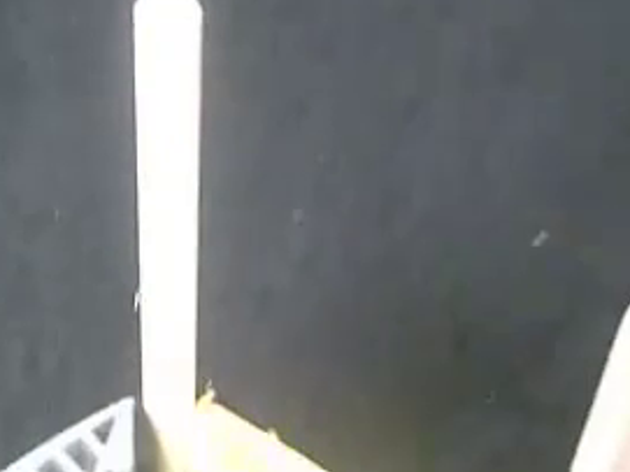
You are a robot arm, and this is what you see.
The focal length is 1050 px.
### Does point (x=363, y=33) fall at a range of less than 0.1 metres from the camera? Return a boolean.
false

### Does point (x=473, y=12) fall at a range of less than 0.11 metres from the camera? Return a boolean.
false

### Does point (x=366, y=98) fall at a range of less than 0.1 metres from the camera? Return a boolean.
false

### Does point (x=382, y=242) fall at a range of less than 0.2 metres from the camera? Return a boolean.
false

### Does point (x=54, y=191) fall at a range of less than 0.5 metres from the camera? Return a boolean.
true

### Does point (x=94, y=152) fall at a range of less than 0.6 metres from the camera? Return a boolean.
true

